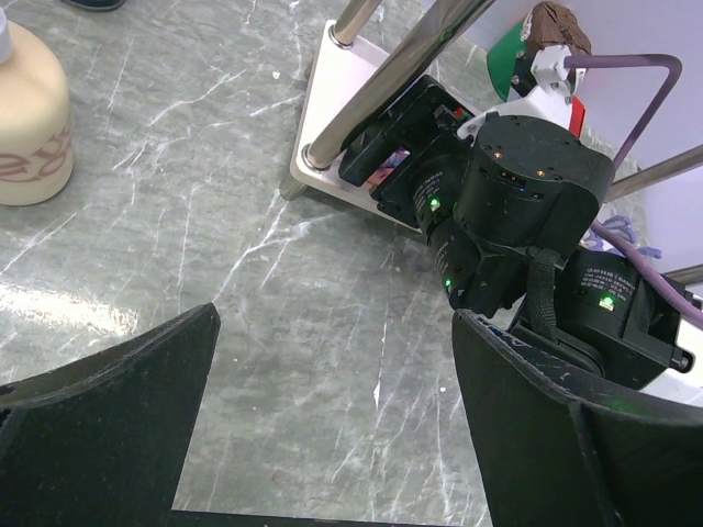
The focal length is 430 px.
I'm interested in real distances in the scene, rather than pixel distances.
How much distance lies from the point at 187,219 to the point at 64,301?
0.383ft

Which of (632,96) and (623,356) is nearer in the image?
(623,356)

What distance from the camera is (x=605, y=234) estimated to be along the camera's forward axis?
272 millimetres

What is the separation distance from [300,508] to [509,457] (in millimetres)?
326

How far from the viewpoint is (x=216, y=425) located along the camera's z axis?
0.351 meters

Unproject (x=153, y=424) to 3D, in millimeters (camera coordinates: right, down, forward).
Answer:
(-48, 39, 104)

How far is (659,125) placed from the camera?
2.652 feet

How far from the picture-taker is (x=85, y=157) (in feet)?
1.165

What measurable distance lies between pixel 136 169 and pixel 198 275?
107mm

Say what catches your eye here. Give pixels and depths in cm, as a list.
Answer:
- bottle (28, 122): 23.9 cm

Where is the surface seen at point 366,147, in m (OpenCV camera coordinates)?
(0.012, -0.090, 0.327)

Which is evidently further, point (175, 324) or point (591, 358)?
point (591, 358)

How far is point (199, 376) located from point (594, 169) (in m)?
0.199

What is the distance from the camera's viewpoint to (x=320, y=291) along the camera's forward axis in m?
0.433

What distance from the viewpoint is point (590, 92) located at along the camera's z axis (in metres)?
0.794

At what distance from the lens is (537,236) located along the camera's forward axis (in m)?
0.231

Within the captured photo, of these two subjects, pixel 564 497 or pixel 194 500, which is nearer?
pixel 564 497

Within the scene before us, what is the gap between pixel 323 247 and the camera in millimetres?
449
